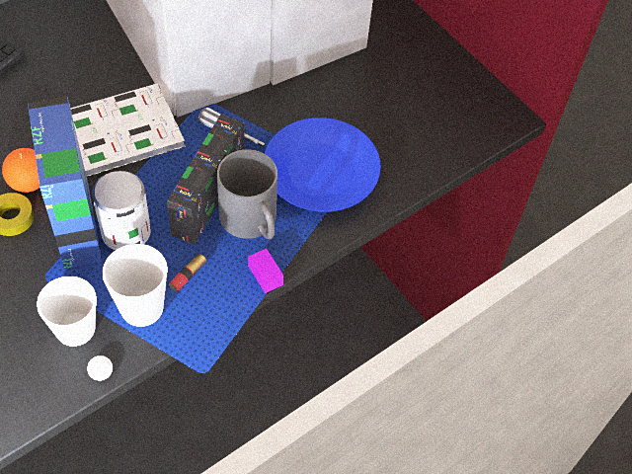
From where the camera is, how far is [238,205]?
144.9cm

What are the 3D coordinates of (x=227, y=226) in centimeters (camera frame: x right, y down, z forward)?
(-13.3, -1.6, 151.2)

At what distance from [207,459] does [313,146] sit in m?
0.93

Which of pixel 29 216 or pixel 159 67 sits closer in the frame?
pixel 29 216

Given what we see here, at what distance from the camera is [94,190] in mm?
1421

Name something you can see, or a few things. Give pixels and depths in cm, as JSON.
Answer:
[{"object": "cup", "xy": [136, 279], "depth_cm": 143.8}, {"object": "box", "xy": [64, 181], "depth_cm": 130.7}]

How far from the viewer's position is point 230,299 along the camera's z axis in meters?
1.46

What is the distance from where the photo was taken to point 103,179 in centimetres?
143.1

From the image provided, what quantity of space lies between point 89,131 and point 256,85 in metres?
0.29

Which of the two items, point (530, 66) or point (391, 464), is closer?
point (391, 464)

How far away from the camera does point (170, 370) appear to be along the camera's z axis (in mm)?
2351

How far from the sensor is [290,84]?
169.4 cm

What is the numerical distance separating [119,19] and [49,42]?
0.414ft

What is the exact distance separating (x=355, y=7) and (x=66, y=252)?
61.5 centimetres

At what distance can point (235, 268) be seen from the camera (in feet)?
4.89

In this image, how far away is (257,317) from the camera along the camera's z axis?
96.06 inches

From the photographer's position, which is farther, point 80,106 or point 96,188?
point 80,106

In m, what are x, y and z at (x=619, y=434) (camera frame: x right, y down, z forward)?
(0.704, 0.459, 2.323)
